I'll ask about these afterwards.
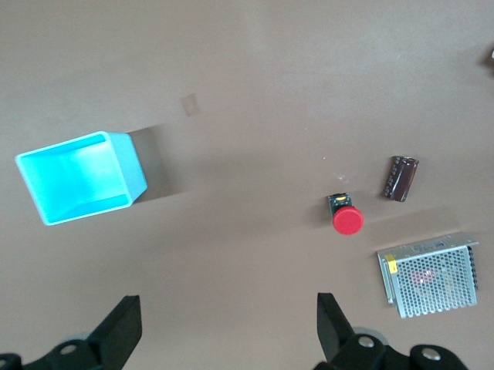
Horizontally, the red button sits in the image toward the right.
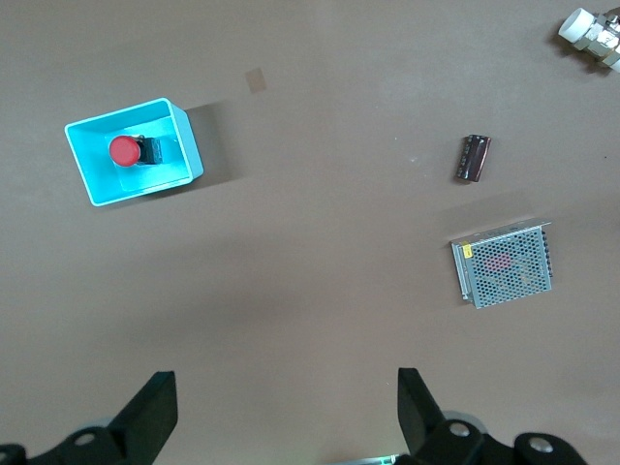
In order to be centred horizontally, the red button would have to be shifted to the right.
